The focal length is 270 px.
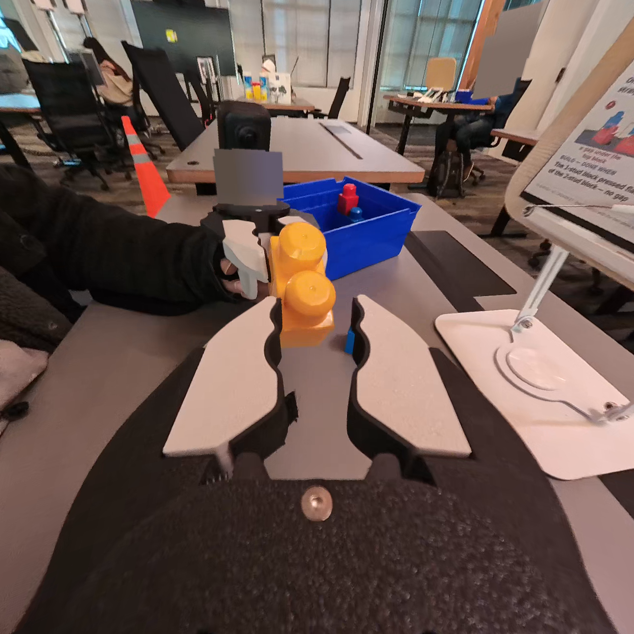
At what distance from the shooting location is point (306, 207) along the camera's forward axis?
1.895 feet

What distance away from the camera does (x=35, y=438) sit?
252 mm

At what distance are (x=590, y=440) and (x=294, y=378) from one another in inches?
12.25

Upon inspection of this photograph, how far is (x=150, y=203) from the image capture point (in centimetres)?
209.1

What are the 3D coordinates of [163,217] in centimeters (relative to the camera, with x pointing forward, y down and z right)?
(63.8, -23.9, -36.9)

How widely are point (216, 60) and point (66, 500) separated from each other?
5.39 metres

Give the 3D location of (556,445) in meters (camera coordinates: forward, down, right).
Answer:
(0.264, 0.128, 0.238)

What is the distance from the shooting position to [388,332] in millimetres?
101

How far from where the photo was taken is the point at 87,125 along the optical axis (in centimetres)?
258.8

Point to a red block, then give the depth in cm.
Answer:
[347,202], 56.7 cm

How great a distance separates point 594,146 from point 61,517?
56.7cm

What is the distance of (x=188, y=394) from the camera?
0.08 m

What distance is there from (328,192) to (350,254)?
22.5 centimetres

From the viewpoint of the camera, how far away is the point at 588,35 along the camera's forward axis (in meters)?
3.24

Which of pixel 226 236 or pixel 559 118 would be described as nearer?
pixel 226 236

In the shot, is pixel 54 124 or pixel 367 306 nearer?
pixel 367 306

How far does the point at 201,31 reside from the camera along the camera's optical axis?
14.964ft

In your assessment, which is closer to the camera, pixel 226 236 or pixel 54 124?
pixel 226 236
